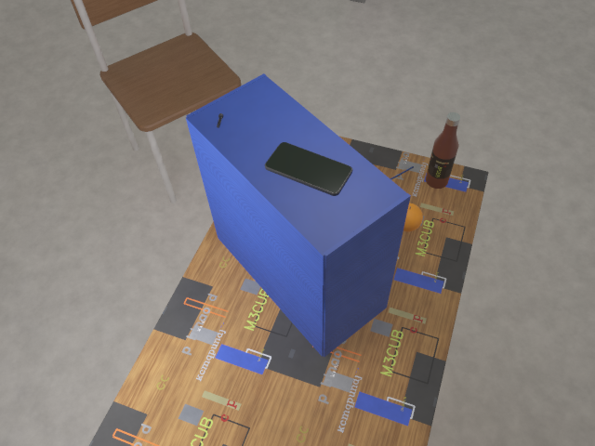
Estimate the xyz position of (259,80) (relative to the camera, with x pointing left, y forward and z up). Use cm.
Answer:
(7.6, 112.1, 28.7)

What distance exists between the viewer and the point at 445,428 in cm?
182.1

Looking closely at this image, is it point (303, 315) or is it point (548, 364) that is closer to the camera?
point (303, 315)

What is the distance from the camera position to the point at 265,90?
1102 millimetres

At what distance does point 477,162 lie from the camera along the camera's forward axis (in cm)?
247.9

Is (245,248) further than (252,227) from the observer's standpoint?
Yes

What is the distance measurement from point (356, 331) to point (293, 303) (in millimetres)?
176

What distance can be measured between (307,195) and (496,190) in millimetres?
1664

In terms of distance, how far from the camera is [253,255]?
121.4 cm

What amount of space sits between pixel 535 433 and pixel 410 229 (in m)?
0.937

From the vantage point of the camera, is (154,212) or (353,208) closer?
(353,208)

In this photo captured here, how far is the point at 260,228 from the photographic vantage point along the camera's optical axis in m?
1.062

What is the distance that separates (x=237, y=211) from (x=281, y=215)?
0.221 metres

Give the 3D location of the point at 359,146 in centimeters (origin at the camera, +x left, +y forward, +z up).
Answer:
(-17.4, 156.9, 21.6)

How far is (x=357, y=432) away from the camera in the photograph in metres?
1.118

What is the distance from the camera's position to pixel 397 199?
935 mm

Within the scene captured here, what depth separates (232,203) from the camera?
44.32 inches
